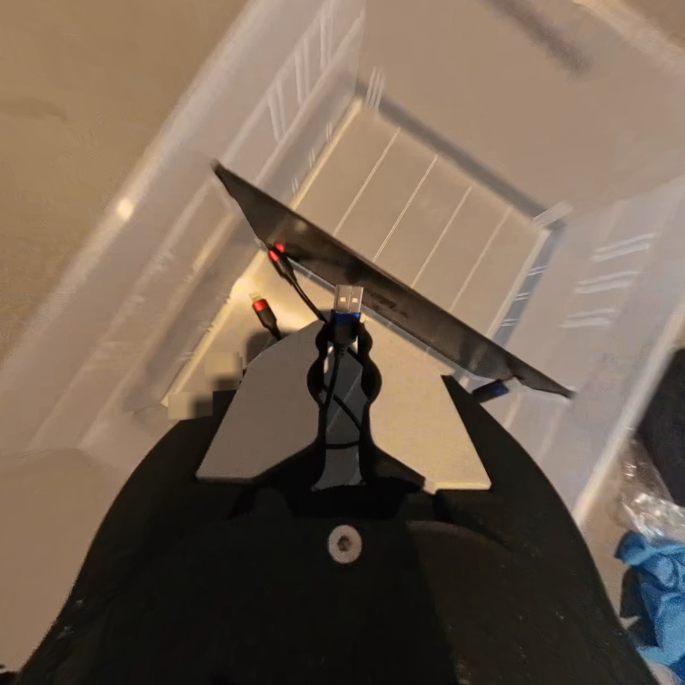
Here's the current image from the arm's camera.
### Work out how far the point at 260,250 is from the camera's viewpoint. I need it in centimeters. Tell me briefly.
Measured from the camera, the point at 260,250 is 20.6 cm away.

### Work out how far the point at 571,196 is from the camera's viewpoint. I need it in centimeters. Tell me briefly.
Measured from the camera, the point at 571,196 is 19.7 cm away.

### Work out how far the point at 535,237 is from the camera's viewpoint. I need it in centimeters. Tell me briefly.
Measured from the camera, the point at 535,237 is 22.7 cm away.

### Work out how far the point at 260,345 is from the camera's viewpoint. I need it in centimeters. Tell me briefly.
Measured from the camera, the point at 260,345 is 20.5 cm away.

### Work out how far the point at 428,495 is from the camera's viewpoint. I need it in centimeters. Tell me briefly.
Measured from the camera, the point at 428,495 is 6.2 cm away.

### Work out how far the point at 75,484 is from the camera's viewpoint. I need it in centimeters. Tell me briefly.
Measured from the camera, the point at 75,484 is 19.0 cm away.

